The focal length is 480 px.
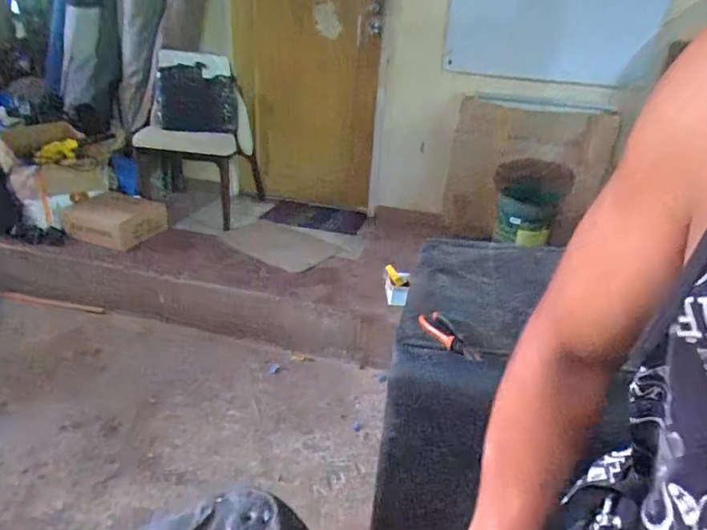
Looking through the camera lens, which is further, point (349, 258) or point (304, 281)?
point (349, 258)

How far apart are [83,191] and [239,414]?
5.276ft

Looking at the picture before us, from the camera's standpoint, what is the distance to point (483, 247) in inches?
52.72

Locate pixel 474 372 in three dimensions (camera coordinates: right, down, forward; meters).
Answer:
(0.227, 0.203, 0.899)

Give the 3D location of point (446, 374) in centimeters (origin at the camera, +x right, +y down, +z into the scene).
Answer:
(17.5, 20.7, 90.3)

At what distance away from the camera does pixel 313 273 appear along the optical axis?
215.3 centimetres

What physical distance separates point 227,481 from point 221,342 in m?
0.746

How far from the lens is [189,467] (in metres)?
1.504

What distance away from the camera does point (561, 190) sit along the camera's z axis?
230.9cm

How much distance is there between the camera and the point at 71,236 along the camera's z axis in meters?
2.424

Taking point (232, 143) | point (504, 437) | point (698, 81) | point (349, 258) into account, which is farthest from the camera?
point (232, 143)

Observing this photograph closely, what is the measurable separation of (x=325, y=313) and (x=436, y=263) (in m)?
0.798

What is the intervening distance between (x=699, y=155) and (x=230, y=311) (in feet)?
6.633

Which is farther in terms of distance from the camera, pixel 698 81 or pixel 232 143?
pixel 232 143

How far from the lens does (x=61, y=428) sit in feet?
5.130

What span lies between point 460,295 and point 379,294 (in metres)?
0.932

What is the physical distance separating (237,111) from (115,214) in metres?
0.876

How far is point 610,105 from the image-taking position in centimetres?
226.5

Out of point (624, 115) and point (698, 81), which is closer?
point (698, 81)

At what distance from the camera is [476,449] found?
3.172 feet

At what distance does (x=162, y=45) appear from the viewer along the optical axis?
2.210 metres

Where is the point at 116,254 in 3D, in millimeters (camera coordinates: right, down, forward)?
(-1094, -46, 2202)

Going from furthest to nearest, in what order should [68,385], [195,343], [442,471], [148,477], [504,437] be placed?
[195,343]
[68,385]
[148,477]
[442,471]
[504,437]
